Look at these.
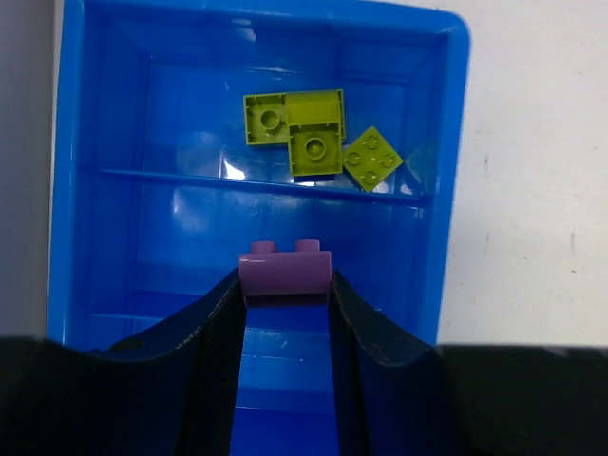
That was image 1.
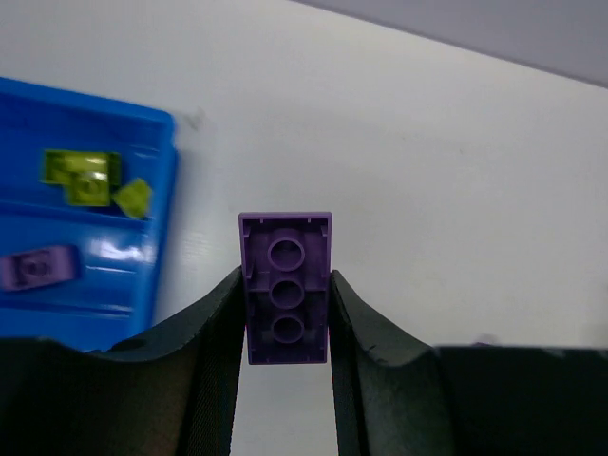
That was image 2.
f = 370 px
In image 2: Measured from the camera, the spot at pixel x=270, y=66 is four hundred twenty-nine millimetres away.
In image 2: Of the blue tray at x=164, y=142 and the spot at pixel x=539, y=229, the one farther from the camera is the spot at pixel x=539, y=229.
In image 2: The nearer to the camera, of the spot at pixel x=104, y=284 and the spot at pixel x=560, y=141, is the spot at pixel x=104, y=284.
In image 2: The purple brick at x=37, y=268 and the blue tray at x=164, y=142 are one hundred sixty millimetres apart.
